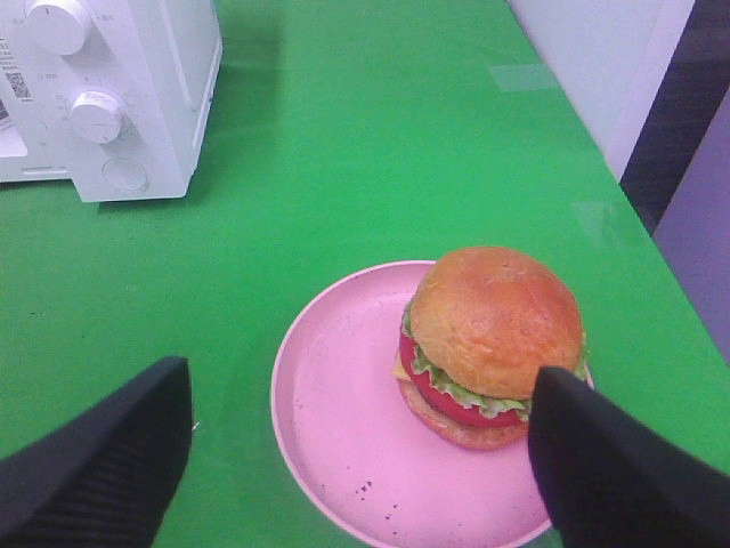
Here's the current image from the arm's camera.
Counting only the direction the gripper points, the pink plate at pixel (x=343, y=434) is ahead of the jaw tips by 0.19m.
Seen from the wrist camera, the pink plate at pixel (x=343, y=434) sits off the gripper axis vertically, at 0.16m down.
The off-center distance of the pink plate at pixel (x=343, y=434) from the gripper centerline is 0.01m to the left.
